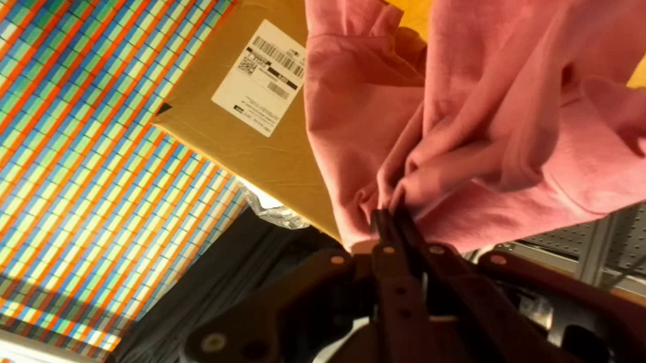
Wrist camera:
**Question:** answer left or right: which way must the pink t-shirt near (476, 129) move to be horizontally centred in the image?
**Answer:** Left

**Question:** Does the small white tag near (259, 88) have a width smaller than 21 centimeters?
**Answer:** Yes

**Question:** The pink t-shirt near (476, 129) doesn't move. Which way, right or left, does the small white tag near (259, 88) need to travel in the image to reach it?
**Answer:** Right

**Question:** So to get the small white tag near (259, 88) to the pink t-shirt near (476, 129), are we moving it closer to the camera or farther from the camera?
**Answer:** Closer

